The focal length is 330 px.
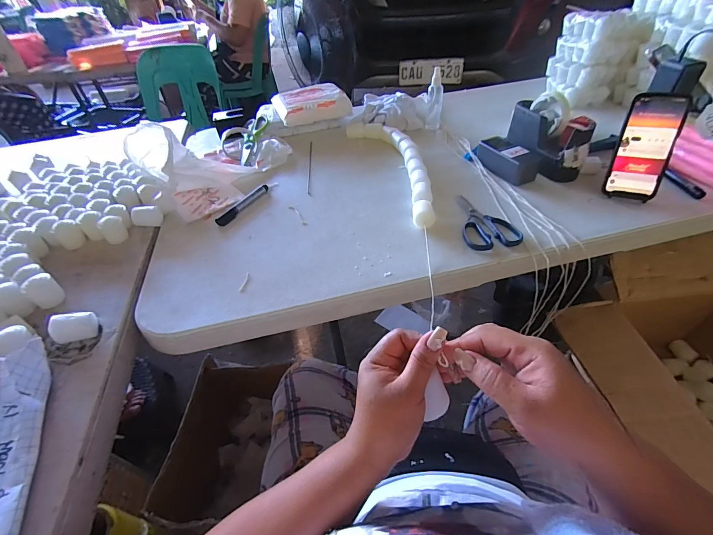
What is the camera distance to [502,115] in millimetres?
976

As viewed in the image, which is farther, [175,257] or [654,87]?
[654,87]

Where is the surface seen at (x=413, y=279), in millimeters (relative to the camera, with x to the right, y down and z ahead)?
(87, 18, 507)

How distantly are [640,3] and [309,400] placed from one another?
1.296m

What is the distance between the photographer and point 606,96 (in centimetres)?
93.1

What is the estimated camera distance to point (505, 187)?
67.8 centimetres

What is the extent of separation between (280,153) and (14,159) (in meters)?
0.647

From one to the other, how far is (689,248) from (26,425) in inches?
43.59

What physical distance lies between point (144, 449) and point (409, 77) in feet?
8.101

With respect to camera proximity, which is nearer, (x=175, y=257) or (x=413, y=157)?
(x=175, y=257)

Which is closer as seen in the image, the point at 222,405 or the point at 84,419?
the point at 84,419

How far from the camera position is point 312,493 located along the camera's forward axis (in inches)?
10.32

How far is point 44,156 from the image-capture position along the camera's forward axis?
0.839m

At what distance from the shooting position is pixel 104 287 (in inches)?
21.11

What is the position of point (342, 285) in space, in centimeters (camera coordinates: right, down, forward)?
(-2.1, 2.7, 51.0)

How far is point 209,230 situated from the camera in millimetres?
634

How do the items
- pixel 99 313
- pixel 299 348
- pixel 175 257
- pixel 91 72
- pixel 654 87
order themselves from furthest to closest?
pixel 91 72 → pixel 299 348 → pixel 654 87 → pixel 175 257 → pixel 99 313

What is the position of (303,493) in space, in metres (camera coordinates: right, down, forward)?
(-0.042, 0.179, 0.265)

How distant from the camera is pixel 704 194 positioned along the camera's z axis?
59.1 centimetres

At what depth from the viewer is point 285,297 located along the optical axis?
50.0 cm

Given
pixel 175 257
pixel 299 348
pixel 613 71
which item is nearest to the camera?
pixel 175 257

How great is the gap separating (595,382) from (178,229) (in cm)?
79.1

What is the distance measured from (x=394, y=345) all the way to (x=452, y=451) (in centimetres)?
18.5
